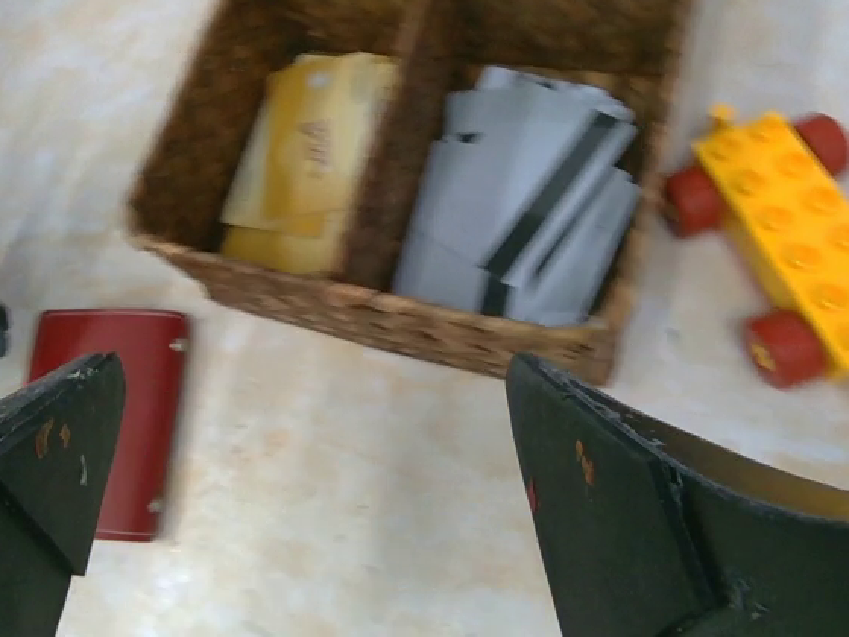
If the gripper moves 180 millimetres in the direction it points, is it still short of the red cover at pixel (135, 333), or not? no
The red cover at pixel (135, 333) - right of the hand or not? no
